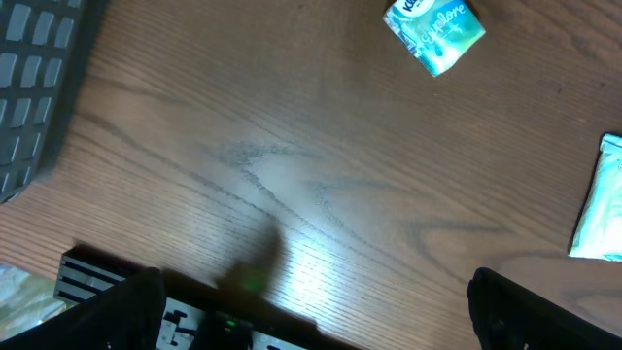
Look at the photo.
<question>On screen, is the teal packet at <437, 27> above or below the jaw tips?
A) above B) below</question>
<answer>A) above</answer>
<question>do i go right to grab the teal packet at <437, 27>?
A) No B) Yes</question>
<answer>B) Yes</answer>
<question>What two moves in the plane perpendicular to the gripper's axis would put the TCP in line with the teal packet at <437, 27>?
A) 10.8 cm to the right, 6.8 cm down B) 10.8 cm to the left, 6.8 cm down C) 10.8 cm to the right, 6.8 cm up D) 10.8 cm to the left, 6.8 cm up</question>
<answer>C) 10.8 cm to the right, 6.8 cm up</answer>
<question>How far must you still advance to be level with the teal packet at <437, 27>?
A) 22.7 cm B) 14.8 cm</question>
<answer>A) 22.7 cm</answer>
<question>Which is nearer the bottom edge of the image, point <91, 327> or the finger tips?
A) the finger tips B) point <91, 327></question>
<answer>B) point <91, 327></answer>
